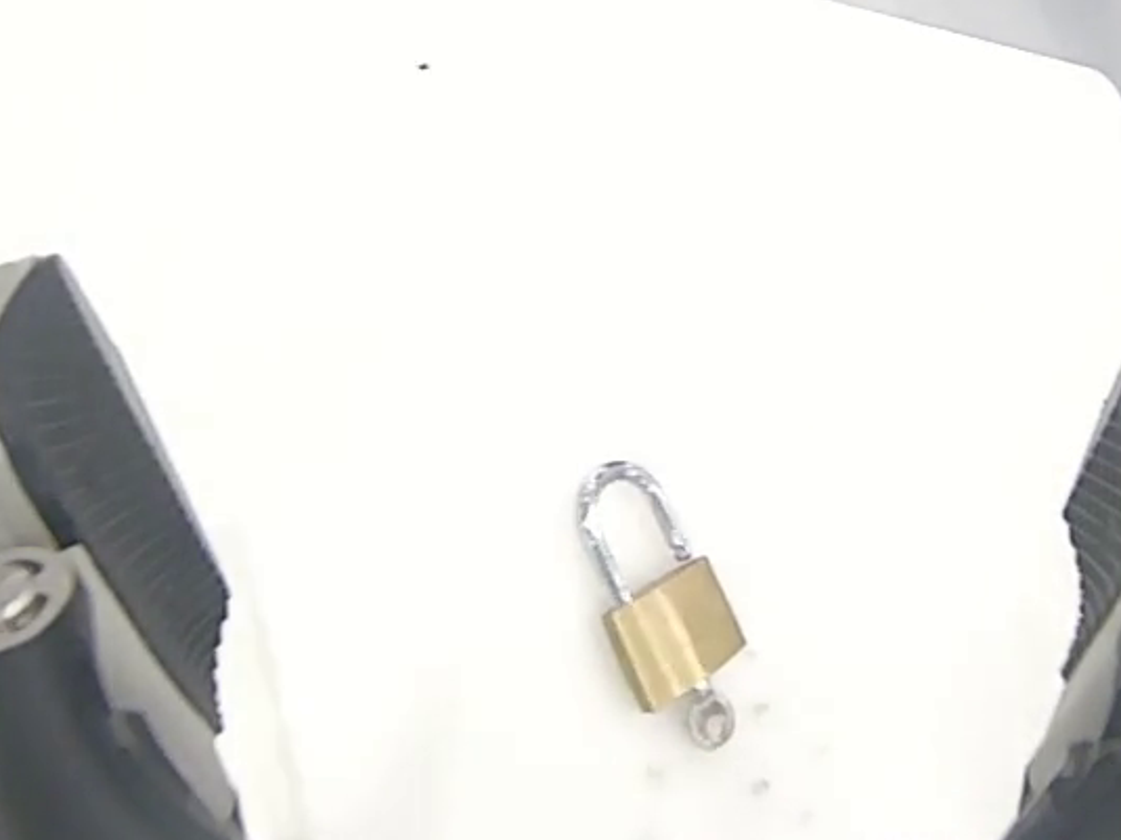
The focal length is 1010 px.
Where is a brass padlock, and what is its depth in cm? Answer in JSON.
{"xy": [669, 637], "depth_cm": 32.1}
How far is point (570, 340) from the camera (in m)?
0.350
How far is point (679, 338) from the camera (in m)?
0.381
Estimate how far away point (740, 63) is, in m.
0.465
